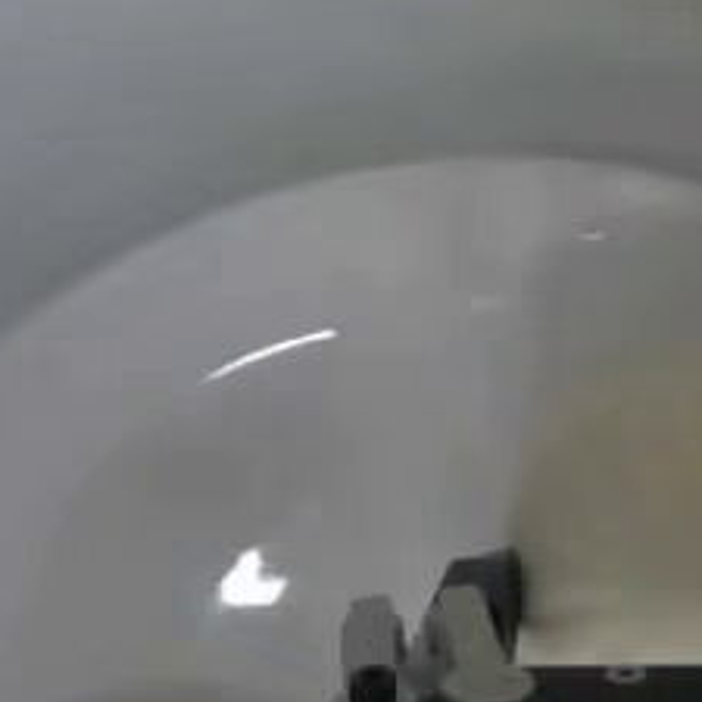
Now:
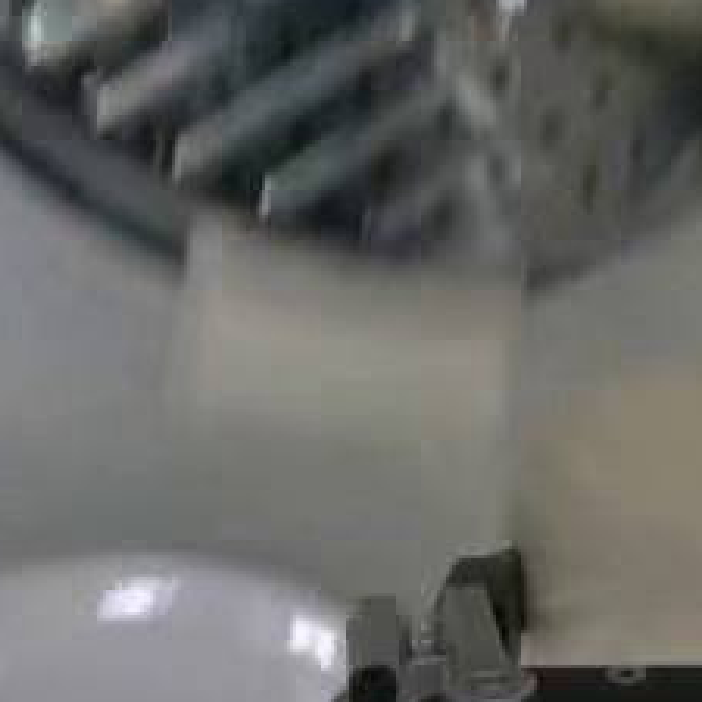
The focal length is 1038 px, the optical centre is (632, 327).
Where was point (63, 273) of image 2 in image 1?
out of view
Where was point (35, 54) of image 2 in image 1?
out of view
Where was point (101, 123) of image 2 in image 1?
out of view
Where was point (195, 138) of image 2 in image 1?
out of view
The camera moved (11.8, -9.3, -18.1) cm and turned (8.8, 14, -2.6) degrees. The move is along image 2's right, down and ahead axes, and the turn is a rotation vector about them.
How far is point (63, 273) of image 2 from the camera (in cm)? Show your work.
Same point in image 1: out of view, so can't triangulate
Estimated depth ≈ 41.3 cm
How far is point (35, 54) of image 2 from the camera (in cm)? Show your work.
Same point in image 1: out of view, so can't triangulate
Estimated depth ≈ 27.6 cm
